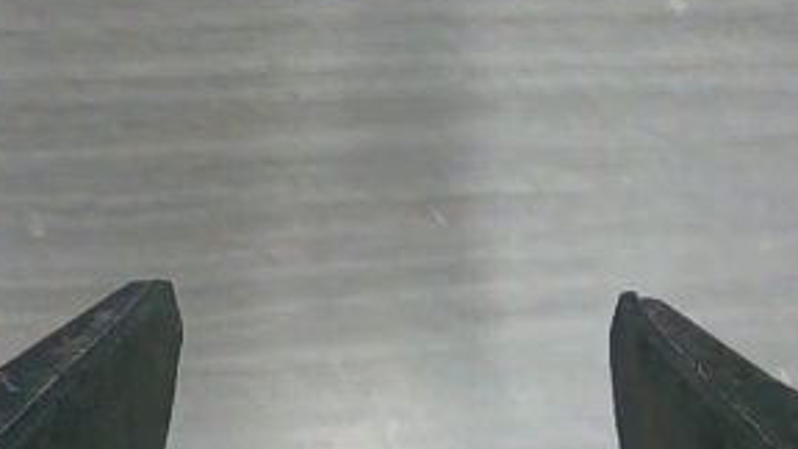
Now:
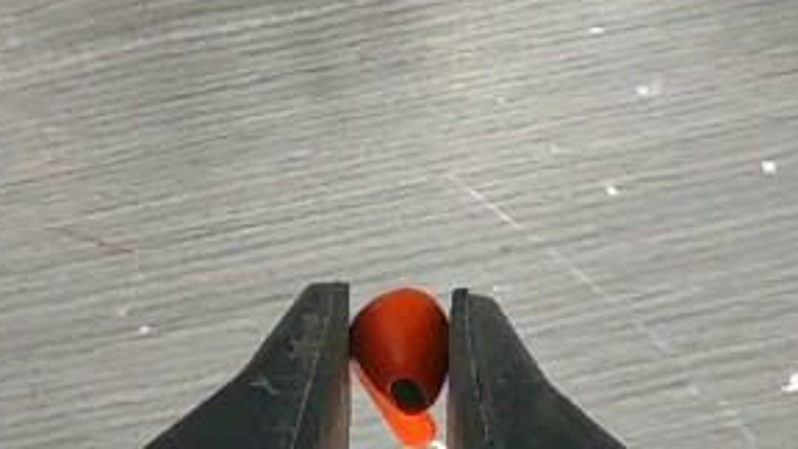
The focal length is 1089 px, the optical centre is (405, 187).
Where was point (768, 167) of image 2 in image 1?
out of view
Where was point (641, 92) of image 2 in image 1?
out of view
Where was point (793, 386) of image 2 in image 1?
out of view
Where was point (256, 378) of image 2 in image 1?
on the gripper
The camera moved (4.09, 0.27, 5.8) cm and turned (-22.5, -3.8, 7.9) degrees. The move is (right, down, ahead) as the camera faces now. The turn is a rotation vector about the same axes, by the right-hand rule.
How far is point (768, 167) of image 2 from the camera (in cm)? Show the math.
In image 1: out of view, so can't triangulate
Depth by eye ≈ 23.2 cm
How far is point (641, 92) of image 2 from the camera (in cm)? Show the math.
In image 1: out of view, so can't triangulate
Depth by eye ≈ 22.3 cm
